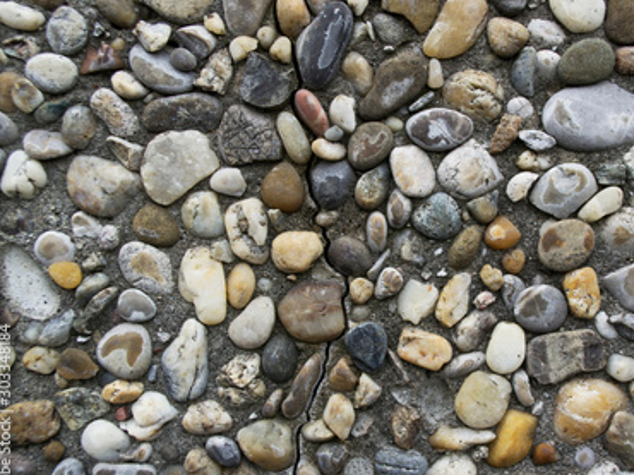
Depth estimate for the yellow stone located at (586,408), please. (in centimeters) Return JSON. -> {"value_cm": 35.5}
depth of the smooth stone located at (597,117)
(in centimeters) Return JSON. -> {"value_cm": 35.9}
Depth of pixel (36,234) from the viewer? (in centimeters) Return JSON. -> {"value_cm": 35.5}
